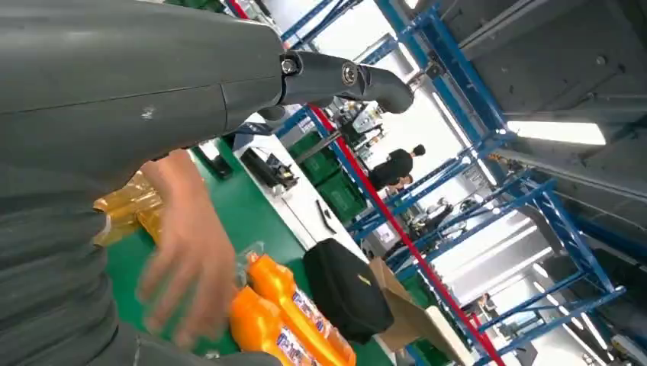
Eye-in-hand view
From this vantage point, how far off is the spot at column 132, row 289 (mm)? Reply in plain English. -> The spot at column 132, row 289 lies at roughly 389mm from the camera.
